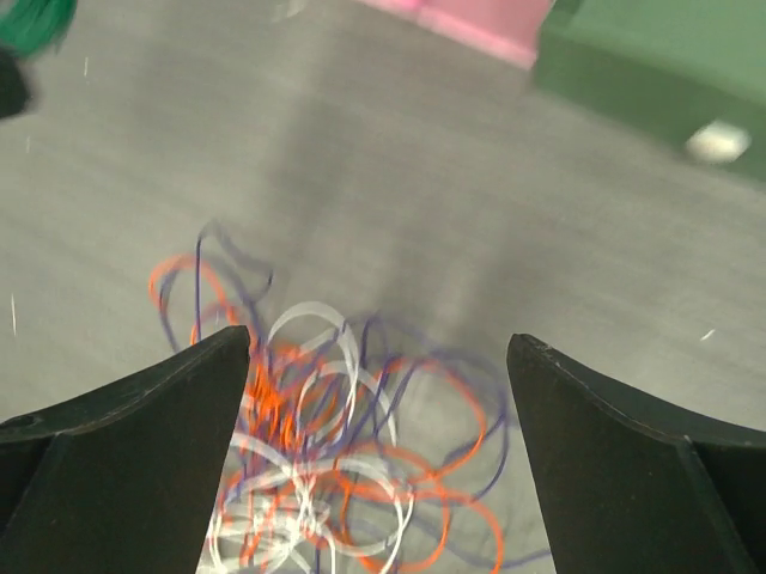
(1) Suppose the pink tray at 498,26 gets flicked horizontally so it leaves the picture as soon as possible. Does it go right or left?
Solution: Right
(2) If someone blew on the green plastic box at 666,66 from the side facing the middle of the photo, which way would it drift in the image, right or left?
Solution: Right
